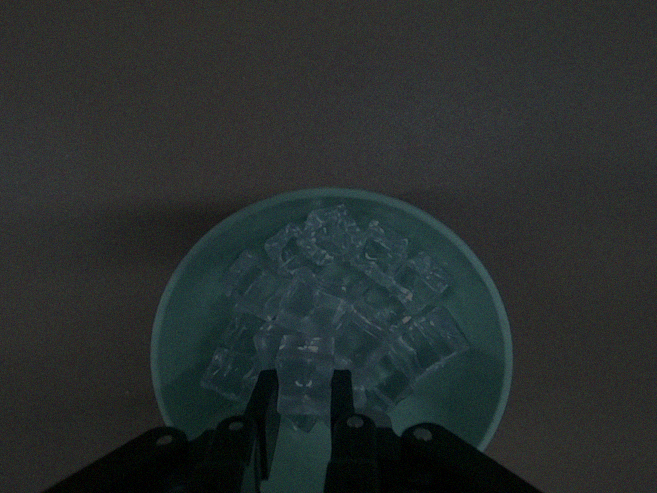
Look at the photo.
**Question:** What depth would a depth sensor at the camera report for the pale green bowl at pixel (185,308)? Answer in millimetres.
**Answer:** 157

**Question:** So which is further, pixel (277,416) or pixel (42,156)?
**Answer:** pixel (42,156)

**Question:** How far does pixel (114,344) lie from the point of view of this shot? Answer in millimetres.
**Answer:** 205

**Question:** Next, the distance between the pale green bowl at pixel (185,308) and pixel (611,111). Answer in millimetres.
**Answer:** 206

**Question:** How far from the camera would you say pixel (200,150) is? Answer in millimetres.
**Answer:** 188

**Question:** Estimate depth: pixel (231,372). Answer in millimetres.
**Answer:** 172

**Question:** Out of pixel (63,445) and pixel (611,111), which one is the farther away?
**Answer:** pixel (63,445)

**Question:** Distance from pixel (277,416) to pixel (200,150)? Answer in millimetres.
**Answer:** 124

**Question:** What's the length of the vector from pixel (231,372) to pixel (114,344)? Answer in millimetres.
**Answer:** 77

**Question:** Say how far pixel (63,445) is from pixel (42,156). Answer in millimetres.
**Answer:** 155

